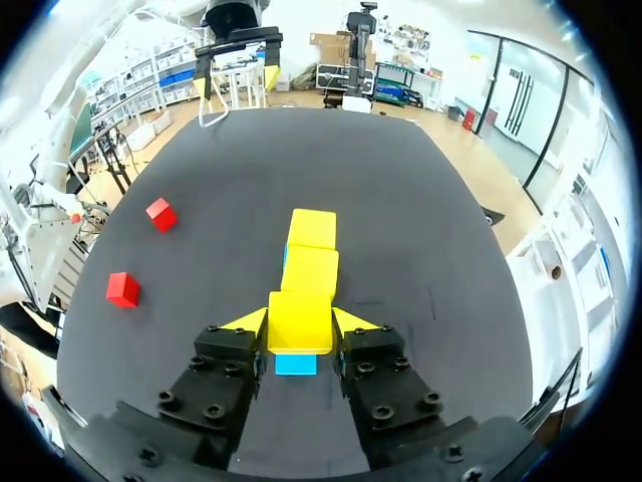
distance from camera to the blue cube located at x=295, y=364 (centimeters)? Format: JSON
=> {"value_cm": 13.2}
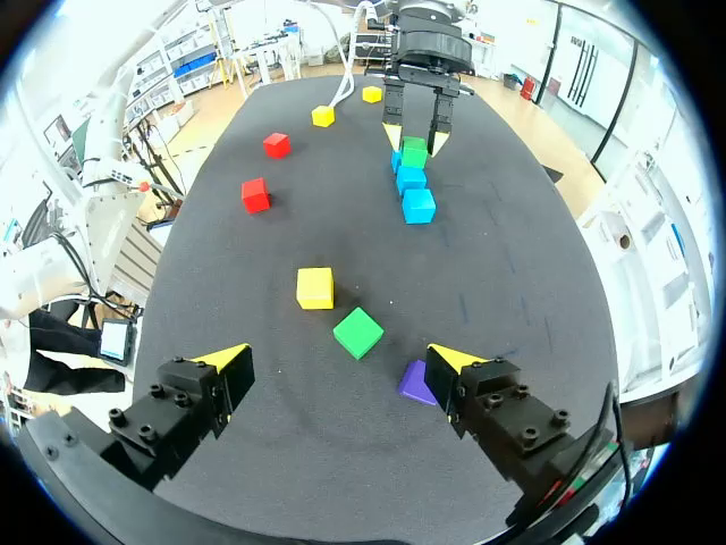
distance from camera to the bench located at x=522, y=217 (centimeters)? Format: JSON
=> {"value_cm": 27.8}
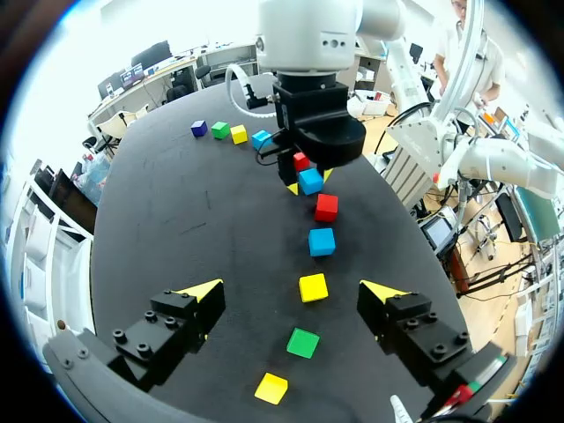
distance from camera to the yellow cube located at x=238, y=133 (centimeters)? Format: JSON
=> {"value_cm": 36.3}
